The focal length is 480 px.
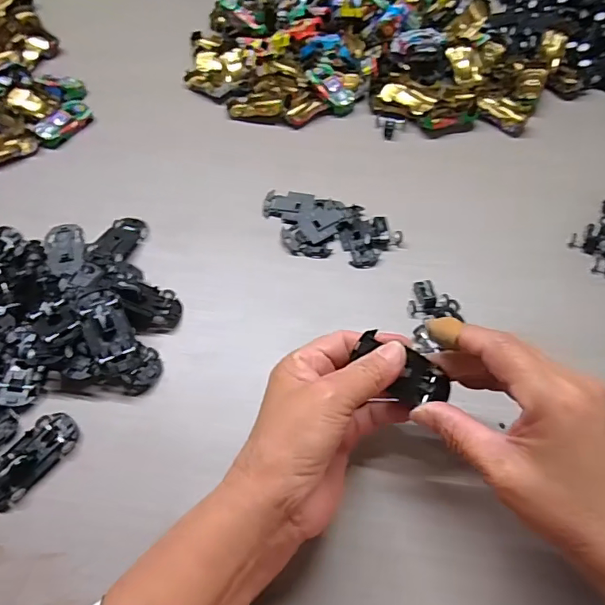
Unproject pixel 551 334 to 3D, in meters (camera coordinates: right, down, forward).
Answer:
(0.193, 0.025, 0.373)

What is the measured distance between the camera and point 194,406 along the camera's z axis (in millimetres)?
344

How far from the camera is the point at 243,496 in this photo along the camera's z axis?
23.7 cm

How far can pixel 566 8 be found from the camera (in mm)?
578

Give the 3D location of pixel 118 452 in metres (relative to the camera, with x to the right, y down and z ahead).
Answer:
(-0.123, 0.101, 0.321)

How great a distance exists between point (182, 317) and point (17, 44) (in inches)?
17.40

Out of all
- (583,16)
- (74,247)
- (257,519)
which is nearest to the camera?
(257,519)

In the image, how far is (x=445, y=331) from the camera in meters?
0.268

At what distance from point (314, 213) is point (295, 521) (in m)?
0.265

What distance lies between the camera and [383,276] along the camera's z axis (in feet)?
1.327

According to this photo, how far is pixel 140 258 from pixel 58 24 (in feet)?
1.419

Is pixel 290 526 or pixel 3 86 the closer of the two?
pixel 290 526

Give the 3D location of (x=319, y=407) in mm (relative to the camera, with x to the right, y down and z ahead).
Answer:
(9, 54, 246)

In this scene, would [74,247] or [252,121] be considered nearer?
[74,247]

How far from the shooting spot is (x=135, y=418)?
338mm

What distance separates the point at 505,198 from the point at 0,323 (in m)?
0.439

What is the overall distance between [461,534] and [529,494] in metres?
0.083

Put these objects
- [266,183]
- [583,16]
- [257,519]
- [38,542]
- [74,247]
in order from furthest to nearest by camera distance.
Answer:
[583,16] → [266,183] → [74,247] → [38,542] → [257,519]

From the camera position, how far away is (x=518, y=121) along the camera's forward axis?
0.500m

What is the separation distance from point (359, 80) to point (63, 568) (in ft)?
1.681

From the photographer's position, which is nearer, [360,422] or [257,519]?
[257,519]

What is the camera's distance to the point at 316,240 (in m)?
0.417

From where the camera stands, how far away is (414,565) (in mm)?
286
